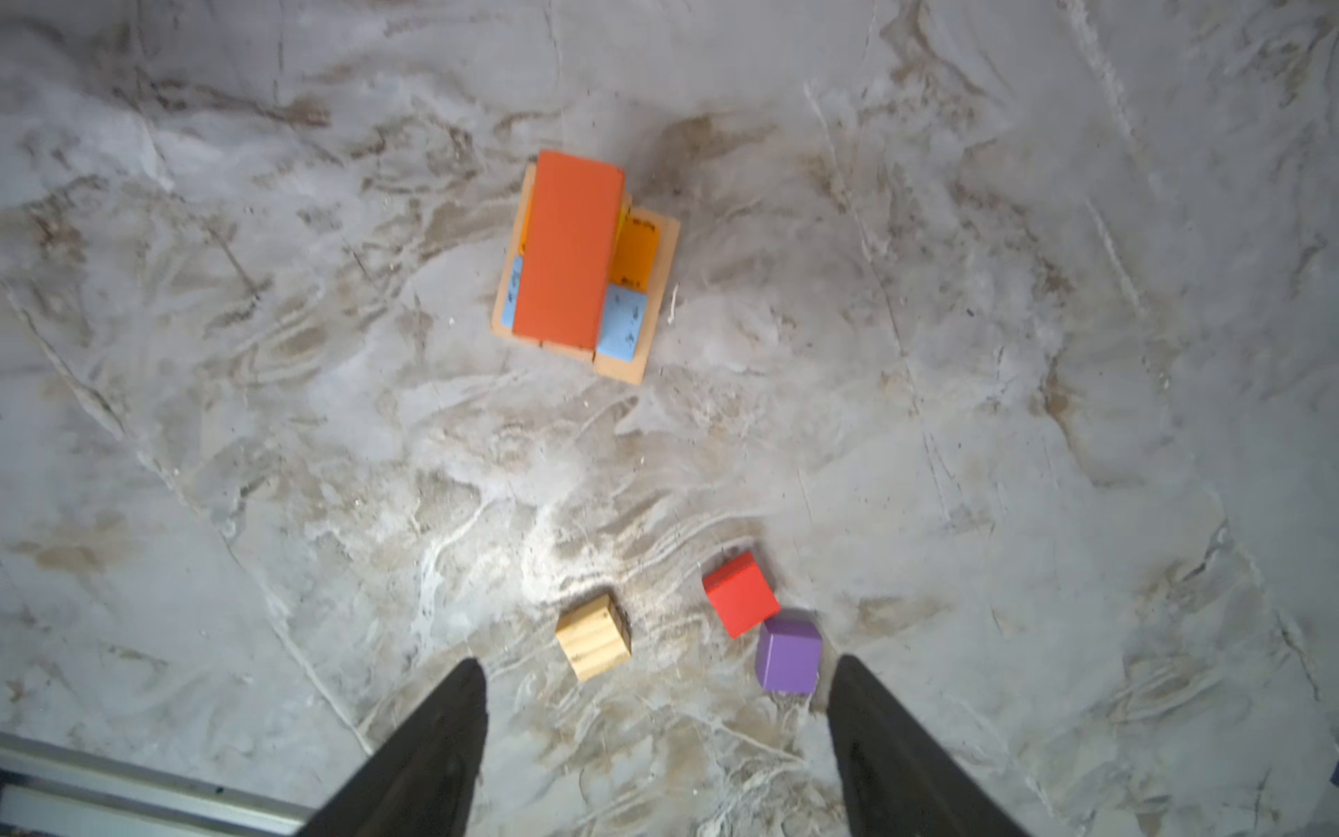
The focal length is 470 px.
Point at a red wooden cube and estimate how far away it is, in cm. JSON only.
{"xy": [741, 597], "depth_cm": 24.5}
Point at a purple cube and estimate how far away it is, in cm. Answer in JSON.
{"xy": [788, 640], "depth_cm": 25.0}
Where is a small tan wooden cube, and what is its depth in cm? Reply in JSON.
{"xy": [593, 632], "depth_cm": 24.3}
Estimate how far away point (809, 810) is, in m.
0.280
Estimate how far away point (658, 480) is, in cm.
25.0
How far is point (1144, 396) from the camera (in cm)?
26.0
